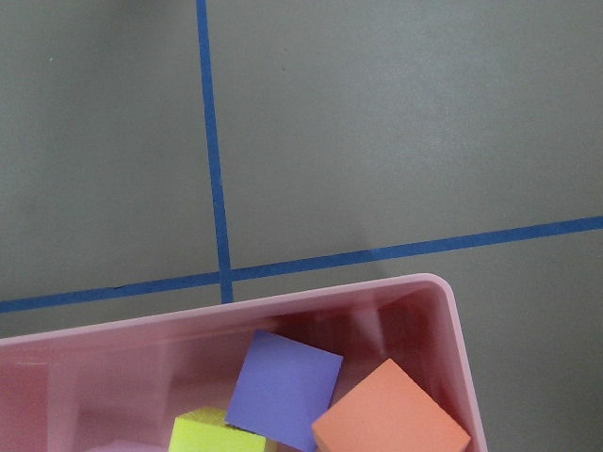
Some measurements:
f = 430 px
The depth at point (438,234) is 14.0 in.
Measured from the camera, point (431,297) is 10.5 in away.
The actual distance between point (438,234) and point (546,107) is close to 5.8 in.
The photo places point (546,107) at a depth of 14.6 in.
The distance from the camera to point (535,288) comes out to 13.3 in.
